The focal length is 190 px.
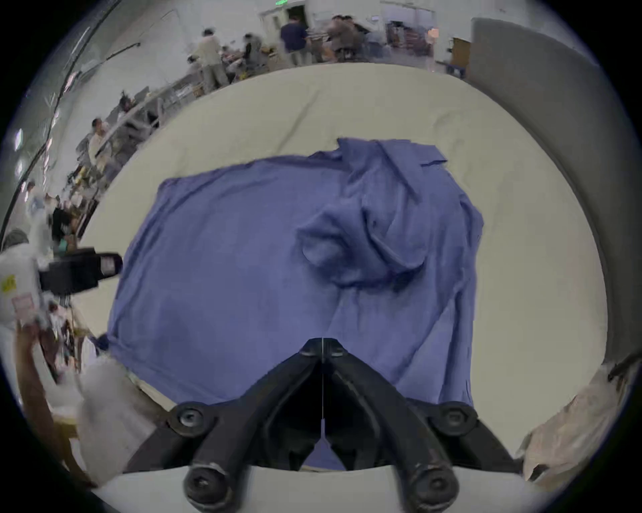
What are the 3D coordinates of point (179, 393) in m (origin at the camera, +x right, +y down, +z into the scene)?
(-0.179, 0.173, 0.152)

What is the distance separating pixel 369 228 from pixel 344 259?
0.130ft

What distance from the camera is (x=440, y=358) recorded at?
140 millimetres

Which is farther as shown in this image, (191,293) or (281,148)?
(281,148)

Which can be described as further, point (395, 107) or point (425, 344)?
point (395, 107)

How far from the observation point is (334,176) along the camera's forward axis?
0.810 feet

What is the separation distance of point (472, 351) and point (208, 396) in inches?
11.27

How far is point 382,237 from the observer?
191mm

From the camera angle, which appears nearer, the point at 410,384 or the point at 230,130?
the point at 410,384

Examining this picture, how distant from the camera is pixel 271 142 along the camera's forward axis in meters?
0.32

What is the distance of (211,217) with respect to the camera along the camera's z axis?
0.25 metres

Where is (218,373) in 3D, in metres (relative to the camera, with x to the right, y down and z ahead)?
(-0.109, 0.125, 0.159)

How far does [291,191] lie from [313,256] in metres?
0.11

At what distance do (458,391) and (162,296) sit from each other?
0.37 meters

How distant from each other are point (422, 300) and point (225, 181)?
0.33 meters

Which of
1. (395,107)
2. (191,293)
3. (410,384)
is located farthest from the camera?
(395,107)

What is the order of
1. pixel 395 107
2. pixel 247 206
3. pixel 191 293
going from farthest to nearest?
1. pixel 395 107
2. pixel 247 206
3. pixel 191 293

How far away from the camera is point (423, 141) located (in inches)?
10.66

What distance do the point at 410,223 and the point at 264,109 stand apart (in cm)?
50.0

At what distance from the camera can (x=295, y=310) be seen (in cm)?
17.8

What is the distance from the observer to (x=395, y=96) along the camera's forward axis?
14.85 inches

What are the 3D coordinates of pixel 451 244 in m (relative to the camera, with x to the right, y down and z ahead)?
(0.150, -0.014, 0.185)

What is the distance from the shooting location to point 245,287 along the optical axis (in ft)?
0.64
